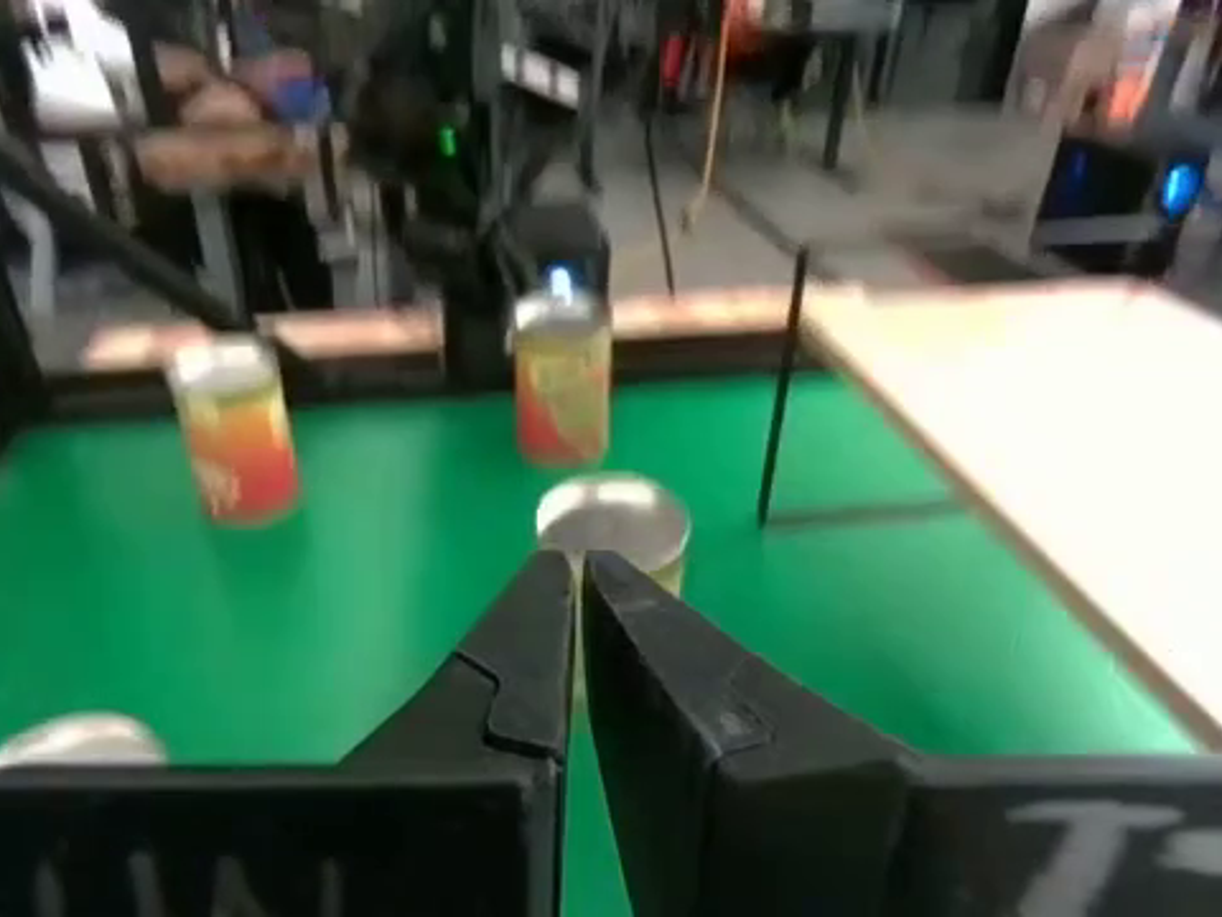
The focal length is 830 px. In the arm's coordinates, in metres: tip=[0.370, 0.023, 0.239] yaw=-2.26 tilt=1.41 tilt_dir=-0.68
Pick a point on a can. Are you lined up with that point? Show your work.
Can: at (220, 370)
Going straight down, the gripper lands: below the picture
Error right in the picture ≈ -0.192 m
Error up in the picture ≈ 0.370 m
Picture right, in the arm's axes = (cos(yaw), sin(yaw)) = (cos(-2.26), sin(-2.26)) = (-0.636, -0.772)
Picture up, in the arm's axes = (-sin(yaw), cos(yaw)) = (0.772, -0.636)
Move = error right · picture right + error up · picture up = -0.192 · (-0.636, -0.772) + 0.370 · (0.772, -0.636) = (0.408, -0.087) m
New position = tip + move = (0.370, 0.023) + (0.408, -0.087) = (0.778, -0.064) m
Length of the move = √(0.408² + (-0.087)²) = 0.417 m
Lined up (within 0.02 m)? 0.417 ≥ 0.02, so no
